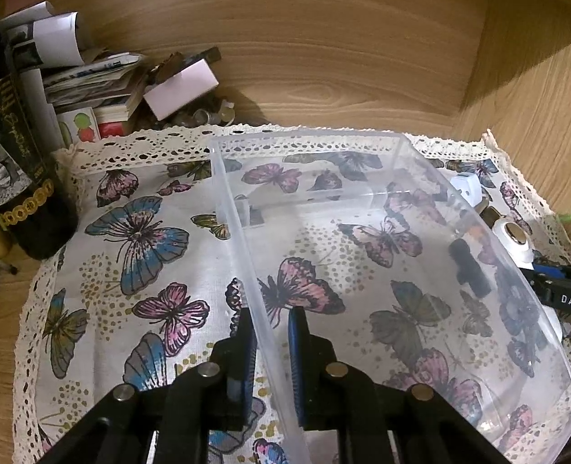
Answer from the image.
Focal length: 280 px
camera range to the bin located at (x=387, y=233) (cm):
23.6
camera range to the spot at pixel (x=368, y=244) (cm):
22.3
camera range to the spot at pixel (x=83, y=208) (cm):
22.1
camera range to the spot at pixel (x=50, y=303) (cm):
15.1
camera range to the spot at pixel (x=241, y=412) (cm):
6.2
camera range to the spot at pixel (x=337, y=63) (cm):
32.3
